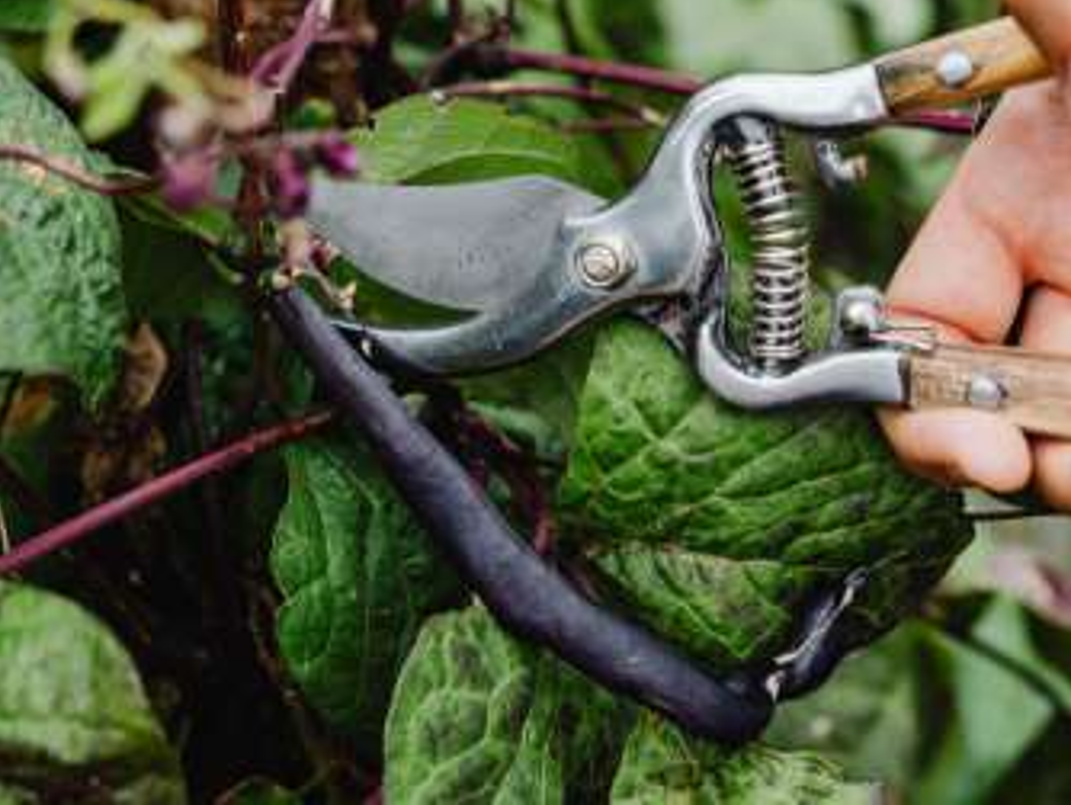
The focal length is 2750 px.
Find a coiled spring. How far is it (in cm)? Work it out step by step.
Position in the image: (774, 251)
Edge pixels: (764, 126), (784, 367)
Size in the image = √((784 − 764)² + (367 − 126)²) = 242 px
Actual size ≈ 4.3 cm
Distance = focal length × actual size ÷ size in the image = 2750 × 4.3 ÷ 242 = 48.9 cm
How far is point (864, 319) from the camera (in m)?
0.49
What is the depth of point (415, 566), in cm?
52.7
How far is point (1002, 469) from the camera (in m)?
0.47
